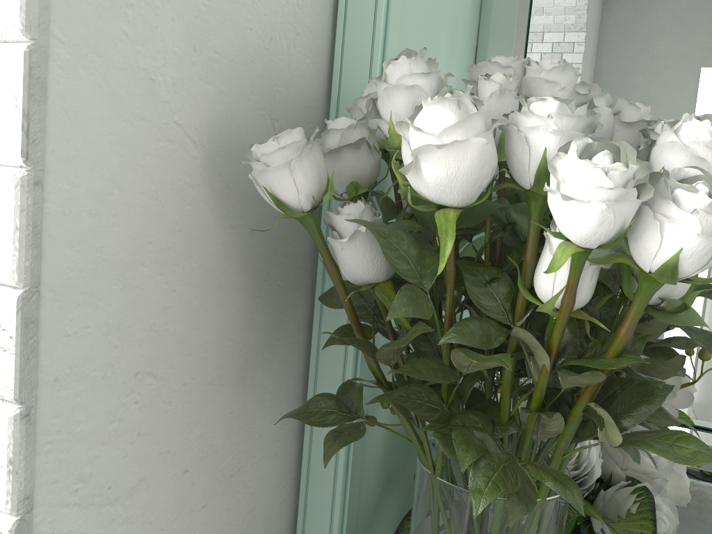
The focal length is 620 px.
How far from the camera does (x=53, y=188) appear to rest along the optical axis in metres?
0.35

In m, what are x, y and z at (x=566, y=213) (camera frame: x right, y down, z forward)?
(0.11, -0.01, 0.33)

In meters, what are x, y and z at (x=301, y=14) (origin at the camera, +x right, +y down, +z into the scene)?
(-0.05, -0.22, 0.59)

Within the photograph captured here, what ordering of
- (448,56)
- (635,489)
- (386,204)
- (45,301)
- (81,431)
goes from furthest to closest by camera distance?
(448,56) > (635,489) > (386,204) > (81,431) > (45,301)

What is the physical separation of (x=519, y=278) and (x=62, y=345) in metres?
0.29

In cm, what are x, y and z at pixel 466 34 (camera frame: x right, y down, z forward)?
(17, -31, 94)

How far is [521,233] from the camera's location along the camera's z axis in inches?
18.7

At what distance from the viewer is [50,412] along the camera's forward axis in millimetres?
368

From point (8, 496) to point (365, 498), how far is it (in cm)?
48

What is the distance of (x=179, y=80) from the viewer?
438 mm

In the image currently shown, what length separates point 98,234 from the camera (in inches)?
15.2

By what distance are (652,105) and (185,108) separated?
748 mm

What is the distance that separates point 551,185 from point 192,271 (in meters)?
0.28

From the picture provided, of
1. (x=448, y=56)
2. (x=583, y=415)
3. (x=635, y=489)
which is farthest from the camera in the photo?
(x=448, y=56)

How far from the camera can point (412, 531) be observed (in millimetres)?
529

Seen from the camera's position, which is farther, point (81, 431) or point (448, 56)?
point (448, 56)

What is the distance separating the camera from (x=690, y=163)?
376mm

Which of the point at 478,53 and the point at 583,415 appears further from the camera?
the point at 478,53

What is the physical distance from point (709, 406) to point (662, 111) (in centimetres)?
44

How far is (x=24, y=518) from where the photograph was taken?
36 cm

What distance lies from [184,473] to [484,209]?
1.05 feet

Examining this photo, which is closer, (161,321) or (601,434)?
(601,434)

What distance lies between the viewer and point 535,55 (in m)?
0.98
